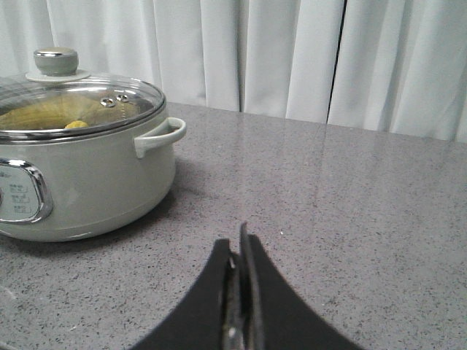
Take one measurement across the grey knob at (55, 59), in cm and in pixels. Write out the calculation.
Actual span ~ 3.8 cm
Edge pixels: (55, 47), (55, 76)
Apparent span = 76 - 47 = 29 px
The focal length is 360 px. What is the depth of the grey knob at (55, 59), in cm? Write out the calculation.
Distance from the camera = focal length * actual span / apparent span = 360 * 3.8 / 29 = 47.2 cm
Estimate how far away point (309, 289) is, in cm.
36.3
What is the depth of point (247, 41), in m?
0.756
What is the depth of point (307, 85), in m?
0.759
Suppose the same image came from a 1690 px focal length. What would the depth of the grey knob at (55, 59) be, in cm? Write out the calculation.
Distance from the camera = focal length * actual span / apparent span = 1690 * 3.8 / 29 = 221.4 cm
